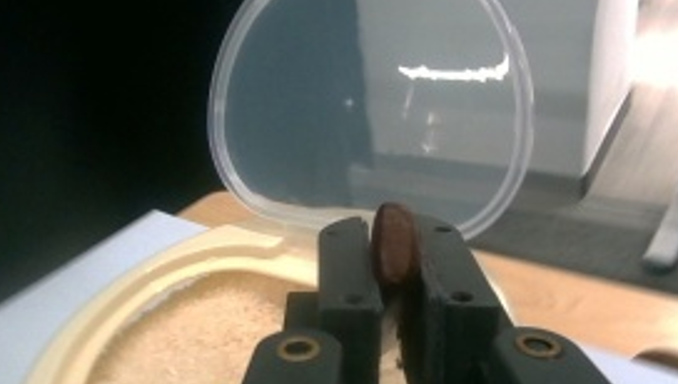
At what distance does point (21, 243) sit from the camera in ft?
3.73

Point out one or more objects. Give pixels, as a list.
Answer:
- clear lid (375,88)

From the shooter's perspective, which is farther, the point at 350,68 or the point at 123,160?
the point at 123,160

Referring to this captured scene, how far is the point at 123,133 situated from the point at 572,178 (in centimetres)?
141.4

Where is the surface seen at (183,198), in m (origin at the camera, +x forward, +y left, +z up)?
(1.455, 0.419, -0.018)

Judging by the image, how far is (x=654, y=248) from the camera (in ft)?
4.95

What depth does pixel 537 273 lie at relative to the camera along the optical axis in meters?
0.48

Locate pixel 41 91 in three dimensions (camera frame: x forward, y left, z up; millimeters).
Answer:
(1112, 607, 205)

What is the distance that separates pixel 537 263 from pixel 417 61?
1471 millimetres

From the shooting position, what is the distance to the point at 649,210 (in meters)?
1.71

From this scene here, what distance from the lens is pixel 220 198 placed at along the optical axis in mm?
679

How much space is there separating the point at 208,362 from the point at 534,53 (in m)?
1.68

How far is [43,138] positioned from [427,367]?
1235mm

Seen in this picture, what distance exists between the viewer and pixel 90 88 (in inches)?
47.09

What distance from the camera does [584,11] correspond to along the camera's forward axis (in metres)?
1.56

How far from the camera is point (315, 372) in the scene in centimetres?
6.5

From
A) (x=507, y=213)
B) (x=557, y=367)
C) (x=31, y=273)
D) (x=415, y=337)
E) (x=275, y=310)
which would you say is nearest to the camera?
(x=557, y=367)

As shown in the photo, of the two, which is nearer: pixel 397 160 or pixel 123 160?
pixel 397 160
